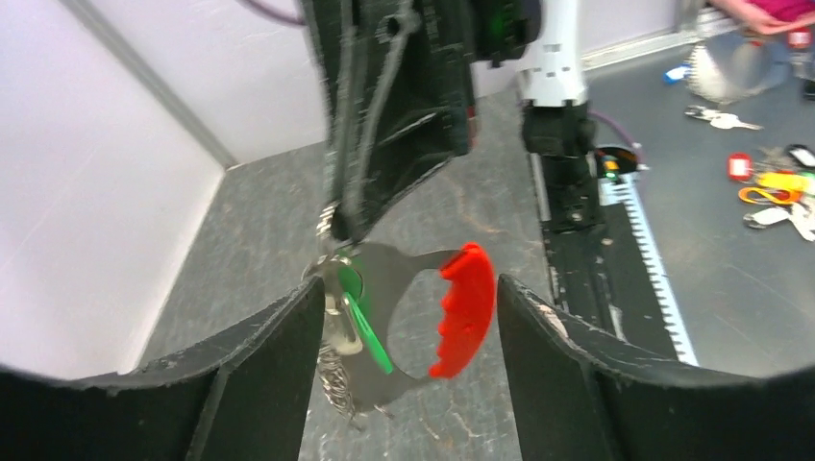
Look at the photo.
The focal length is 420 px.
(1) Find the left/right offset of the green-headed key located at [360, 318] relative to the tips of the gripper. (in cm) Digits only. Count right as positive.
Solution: -1.7
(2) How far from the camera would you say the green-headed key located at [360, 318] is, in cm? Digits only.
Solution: 15.0
